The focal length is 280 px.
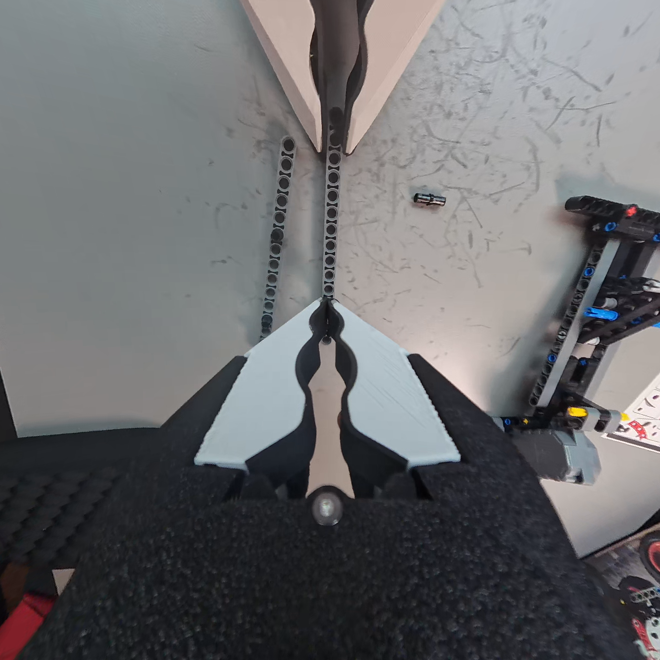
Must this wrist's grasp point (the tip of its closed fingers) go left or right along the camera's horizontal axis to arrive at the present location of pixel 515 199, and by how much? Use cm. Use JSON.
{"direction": "right", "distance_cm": 10.3}

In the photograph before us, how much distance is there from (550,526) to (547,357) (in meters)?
0.168

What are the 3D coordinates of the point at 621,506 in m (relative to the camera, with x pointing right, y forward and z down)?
(0.296, 0.281, 0.179)

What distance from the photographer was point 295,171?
140mm

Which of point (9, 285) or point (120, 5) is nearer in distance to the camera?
point (120, 5)

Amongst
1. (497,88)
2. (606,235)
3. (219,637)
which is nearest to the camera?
(219,637)

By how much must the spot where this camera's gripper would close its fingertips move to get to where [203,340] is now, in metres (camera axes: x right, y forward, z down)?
(-0.079, 0.021, 0.021)

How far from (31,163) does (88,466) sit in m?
0.177

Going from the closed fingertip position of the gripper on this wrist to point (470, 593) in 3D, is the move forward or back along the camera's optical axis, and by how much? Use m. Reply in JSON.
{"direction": "back", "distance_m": 0.111}

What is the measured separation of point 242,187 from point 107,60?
69mm

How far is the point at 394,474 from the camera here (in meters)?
0.065

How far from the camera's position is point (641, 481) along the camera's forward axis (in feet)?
0.875

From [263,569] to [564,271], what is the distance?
216 mm

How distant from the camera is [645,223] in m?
0.151

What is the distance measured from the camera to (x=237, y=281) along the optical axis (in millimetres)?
160

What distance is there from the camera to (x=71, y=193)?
0.135 meters

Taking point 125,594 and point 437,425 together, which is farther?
point 437,425

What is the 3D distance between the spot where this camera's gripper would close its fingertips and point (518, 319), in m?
0.130

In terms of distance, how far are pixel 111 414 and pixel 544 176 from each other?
0.303m

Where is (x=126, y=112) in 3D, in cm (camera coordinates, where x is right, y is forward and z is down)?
(-9.2, 12.5, -9.8)

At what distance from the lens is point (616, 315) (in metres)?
0.154

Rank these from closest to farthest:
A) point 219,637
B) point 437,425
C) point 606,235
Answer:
point 219,637 < point 437,425 < point 606,235

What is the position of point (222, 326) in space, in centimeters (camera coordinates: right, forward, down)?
(-6.6, 17.0, -0.2)

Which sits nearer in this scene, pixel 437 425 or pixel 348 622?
pixel 348 622

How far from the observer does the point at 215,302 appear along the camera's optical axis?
0.538 feet

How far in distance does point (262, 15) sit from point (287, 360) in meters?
0.105

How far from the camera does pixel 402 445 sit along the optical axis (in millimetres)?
67
